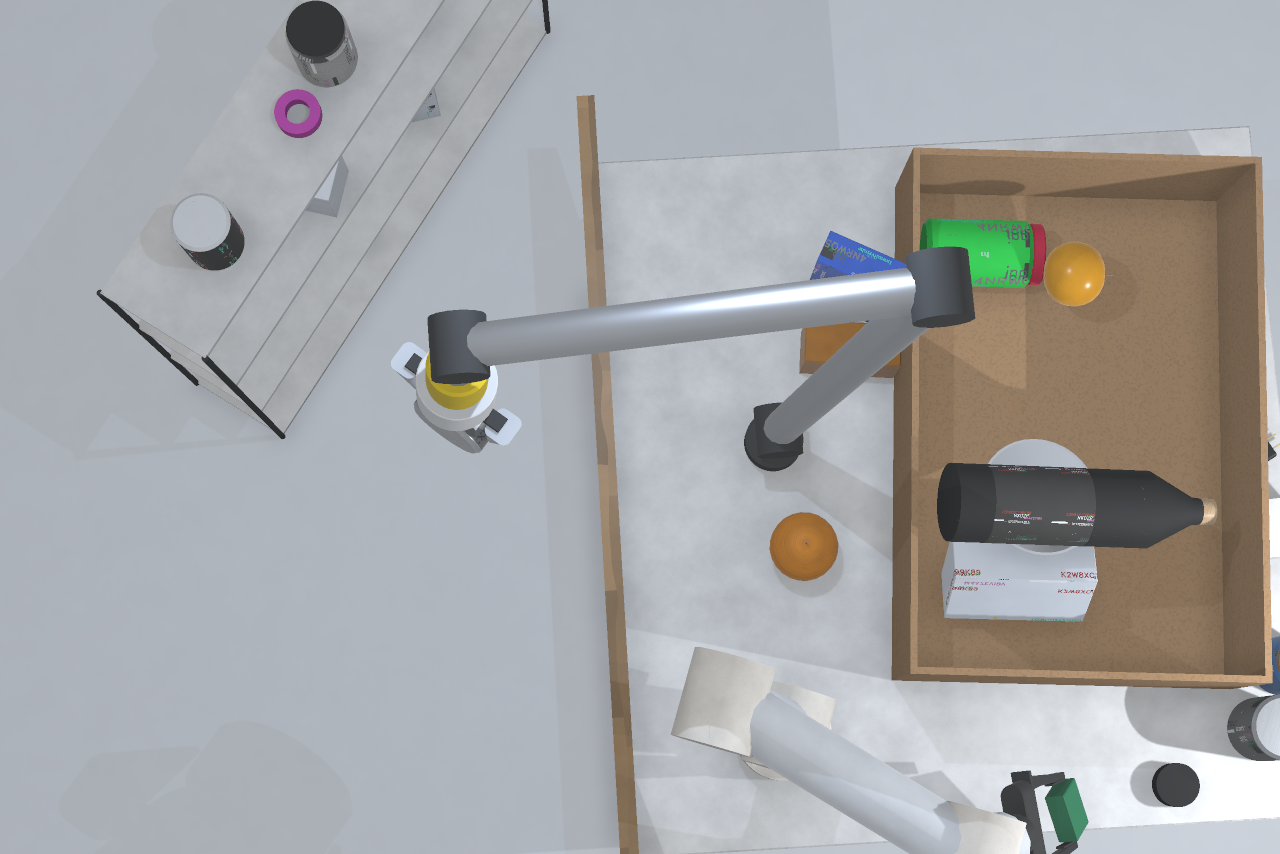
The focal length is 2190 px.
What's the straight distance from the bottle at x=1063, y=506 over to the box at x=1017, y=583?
Looks like 0.13 m.
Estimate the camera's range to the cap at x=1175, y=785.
Maybe 2.55 m.
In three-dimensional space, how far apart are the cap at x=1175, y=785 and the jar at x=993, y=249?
About 0.66 m apart.
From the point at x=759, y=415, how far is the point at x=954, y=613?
Estimated: 0.33 m.
